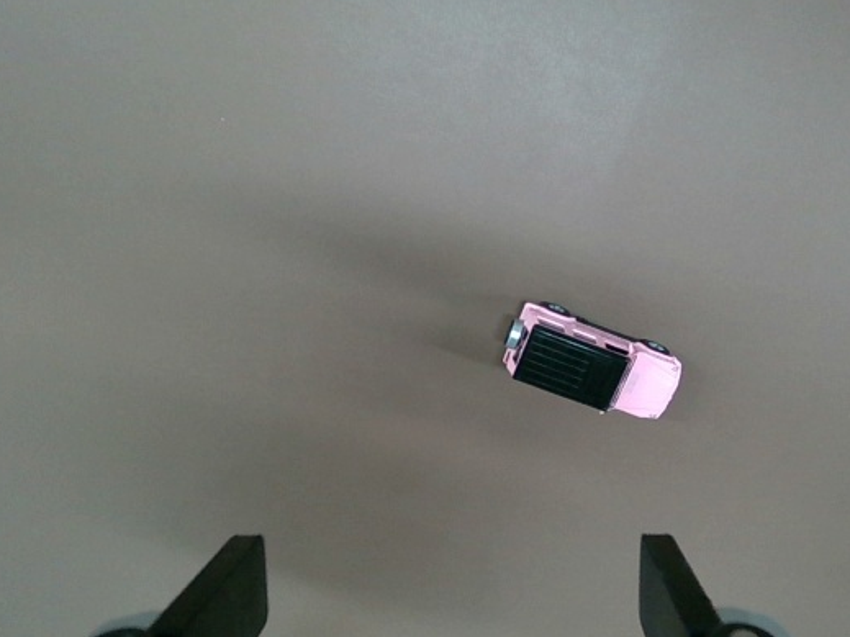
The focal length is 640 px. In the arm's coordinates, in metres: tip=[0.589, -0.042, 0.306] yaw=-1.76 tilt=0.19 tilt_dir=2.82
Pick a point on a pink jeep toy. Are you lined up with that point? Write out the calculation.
Pink jeep toy: at (557, 352)
Where the gripper would land: (491, 273)
Gap right in the picture ≈ 0.046 m
Gap up in the picture ≈ -0.044 m
Picture right, in the arm's axes = (cos(yaw), sin(yaw)) = (cos(-1.76), sin(-1.76)) = (-0.188, -0.982)
Picture up, in the arm's axes = (-sin(yaw), cos(yaw)) = (0.982, -0.188)
Move = gap right × picture right + gap up × picture up = 0.046 × (-0.188, -0.982) + (-0.044) × (0.982, -0.188) = (-0.052, -0.037) m
Target = tip + move = (0.589, -0.042) + (-0.052, -0.037) = (0.537, -0.079) m
Distance to move = √((-0.052)² + (-0.037)²) = 0.064 m
Lined up (within 0.02 m)? 0.064 ≥ 0.02, so no
